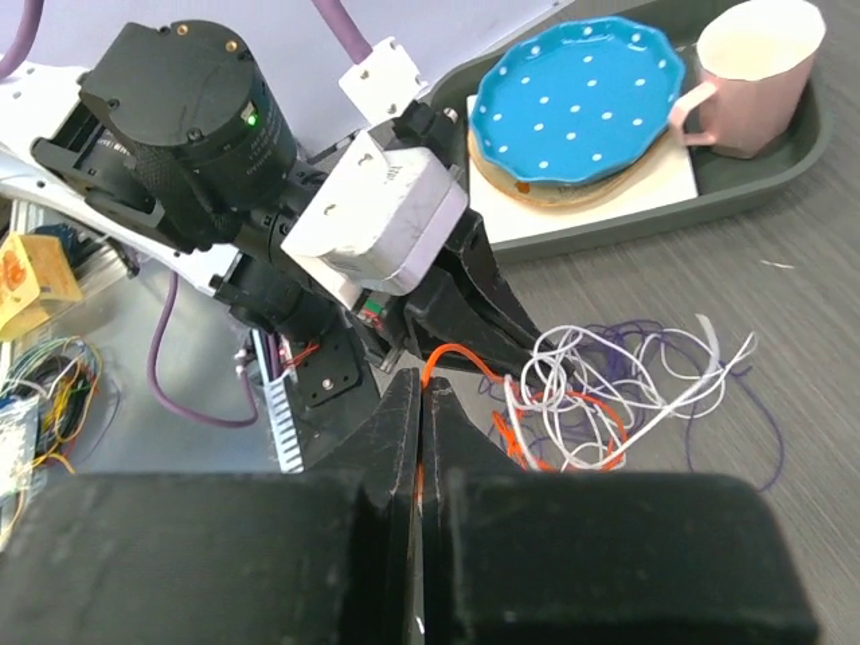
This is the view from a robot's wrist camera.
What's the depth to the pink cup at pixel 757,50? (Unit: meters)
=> The camera is 0.405 m from the pink cup at pixel 757,50.
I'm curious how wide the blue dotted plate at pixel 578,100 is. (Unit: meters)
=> 0.191 m or so.
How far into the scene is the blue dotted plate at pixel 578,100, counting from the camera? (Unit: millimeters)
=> Its depth is about 505 mm.
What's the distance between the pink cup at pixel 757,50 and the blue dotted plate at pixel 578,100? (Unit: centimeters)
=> approx 15.0 cm
